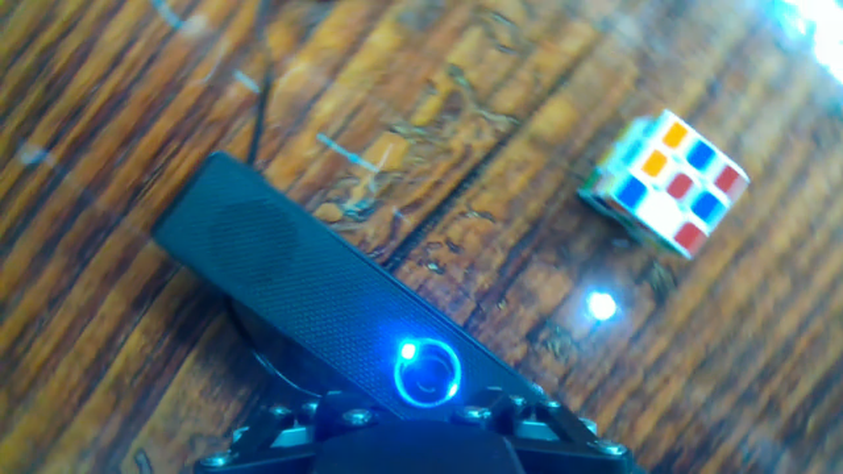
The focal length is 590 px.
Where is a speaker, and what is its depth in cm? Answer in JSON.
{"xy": [232, 229], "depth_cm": 30.3}
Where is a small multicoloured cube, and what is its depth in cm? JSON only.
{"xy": [665, 183], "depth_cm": 32.2}
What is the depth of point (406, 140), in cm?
36.7
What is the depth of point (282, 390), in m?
0.372
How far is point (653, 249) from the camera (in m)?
0.381
